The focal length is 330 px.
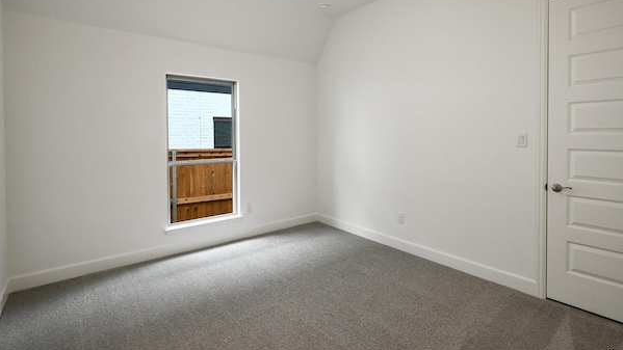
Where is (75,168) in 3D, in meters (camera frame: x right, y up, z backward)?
(-2.21, 0.06, -3.13)

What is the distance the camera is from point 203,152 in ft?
14.4

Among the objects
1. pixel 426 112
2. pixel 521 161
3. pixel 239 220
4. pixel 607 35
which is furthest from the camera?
pixel 239 220

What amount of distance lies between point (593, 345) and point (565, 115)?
5.14 feet

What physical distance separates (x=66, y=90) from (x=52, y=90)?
0.10 meters

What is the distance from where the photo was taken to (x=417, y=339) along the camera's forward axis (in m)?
2.15

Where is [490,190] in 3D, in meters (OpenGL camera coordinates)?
(1.61, -0.14, -2.97)

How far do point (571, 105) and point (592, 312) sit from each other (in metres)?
1.53

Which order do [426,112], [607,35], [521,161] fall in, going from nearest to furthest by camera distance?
1. [607,35]
2. [521,161]
3. [426,112]

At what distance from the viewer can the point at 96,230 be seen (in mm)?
3268

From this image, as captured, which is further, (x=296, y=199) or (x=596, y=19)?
(x=296, y=199)

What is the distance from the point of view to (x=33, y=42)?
289 cm

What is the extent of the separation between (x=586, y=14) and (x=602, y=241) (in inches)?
64.2

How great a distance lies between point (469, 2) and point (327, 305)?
2.93 metres

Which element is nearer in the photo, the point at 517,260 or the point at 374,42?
the point at 517,260

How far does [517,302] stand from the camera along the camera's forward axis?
2589 millimetres

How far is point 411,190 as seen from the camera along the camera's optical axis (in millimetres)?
3649

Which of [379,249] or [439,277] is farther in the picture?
[379,249]

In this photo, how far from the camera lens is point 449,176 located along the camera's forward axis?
3.27m

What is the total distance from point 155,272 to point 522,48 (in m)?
3.83

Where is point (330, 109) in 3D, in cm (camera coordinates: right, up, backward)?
(27, 93, -469)

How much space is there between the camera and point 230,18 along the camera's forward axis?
12.1ft

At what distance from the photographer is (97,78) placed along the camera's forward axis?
3187 millimetres
